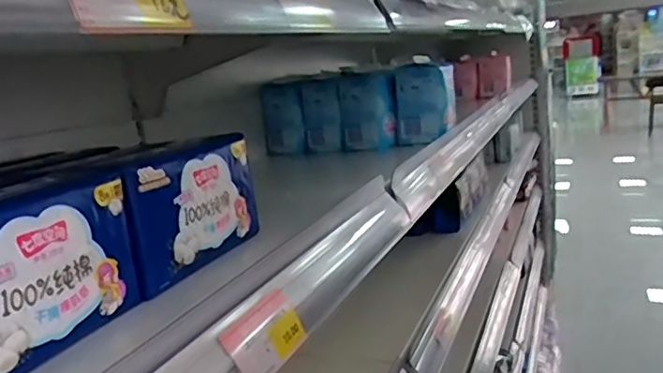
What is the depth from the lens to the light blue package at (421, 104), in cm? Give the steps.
Edges: (424, 63), (424, 143)
True span parallel to the image plane: about 11.9 cm
Span in pixels = 143 - 63 = 80 px
Focal length: about 580 px
Distance from the camera = focal length * true span / span in pixels = 580 * 11.9 / 80 = 86.3 cm
